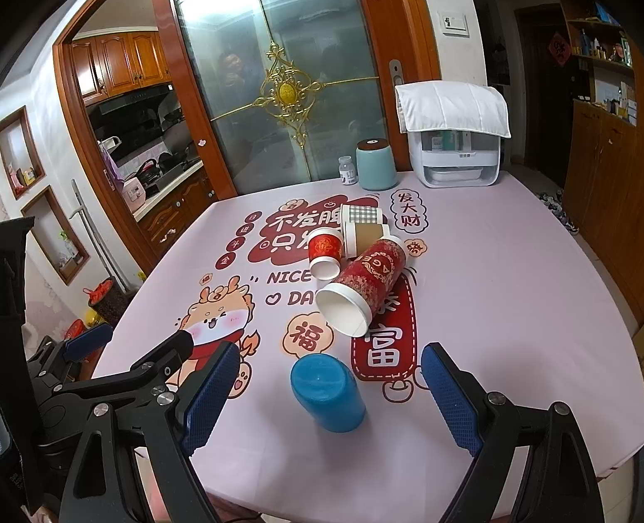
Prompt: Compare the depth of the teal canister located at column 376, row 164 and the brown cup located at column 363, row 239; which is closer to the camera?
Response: the brown cup

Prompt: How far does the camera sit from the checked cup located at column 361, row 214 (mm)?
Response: 519 millimetres

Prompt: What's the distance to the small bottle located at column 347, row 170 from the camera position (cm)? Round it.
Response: 76 centimetres

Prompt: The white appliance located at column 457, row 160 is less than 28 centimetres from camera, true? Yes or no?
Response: no

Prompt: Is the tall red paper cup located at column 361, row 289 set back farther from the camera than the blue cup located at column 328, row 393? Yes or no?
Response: yes

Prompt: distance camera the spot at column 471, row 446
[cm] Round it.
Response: 6 centimetres

